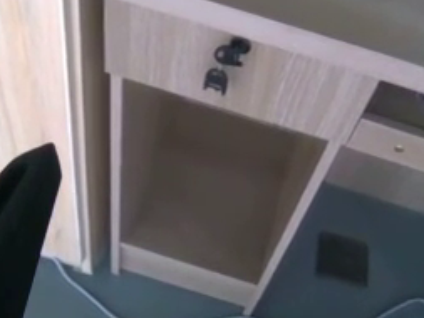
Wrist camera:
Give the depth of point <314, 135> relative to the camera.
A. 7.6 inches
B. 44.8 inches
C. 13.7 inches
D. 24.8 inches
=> D
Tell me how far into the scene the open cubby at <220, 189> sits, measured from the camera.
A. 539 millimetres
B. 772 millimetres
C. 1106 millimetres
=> C
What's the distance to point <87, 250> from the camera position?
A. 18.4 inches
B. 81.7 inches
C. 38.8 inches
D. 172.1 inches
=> C
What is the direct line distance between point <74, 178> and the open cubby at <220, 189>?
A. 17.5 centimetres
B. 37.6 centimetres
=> B
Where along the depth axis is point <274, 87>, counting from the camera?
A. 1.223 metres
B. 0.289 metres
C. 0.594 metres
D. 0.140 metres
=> C
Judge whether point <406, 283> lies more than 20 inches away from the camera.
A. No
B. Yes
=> B
